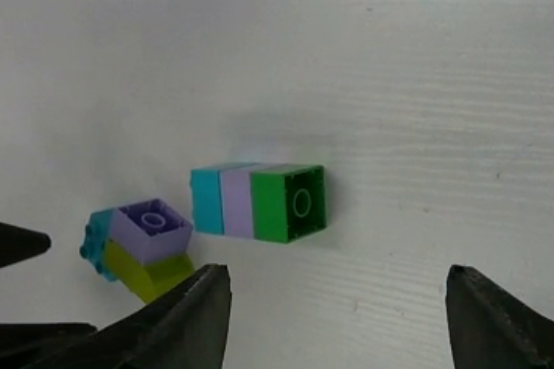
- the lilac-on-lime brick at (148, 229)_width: 1.6 in
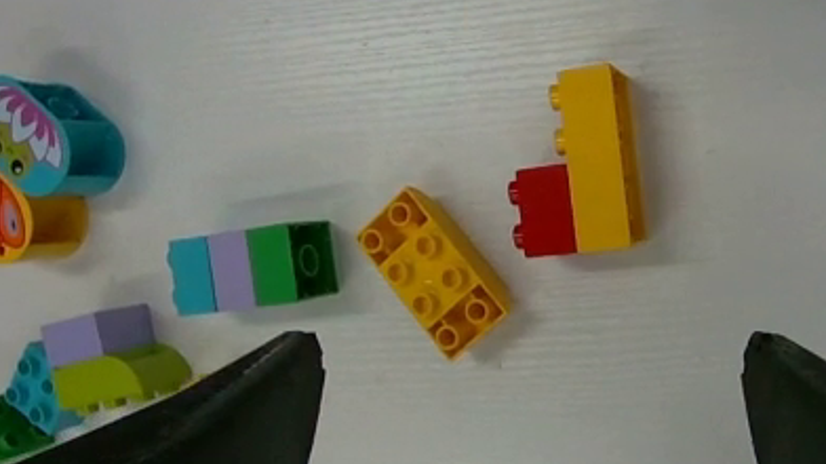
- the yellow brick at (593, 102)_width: 0.9 in
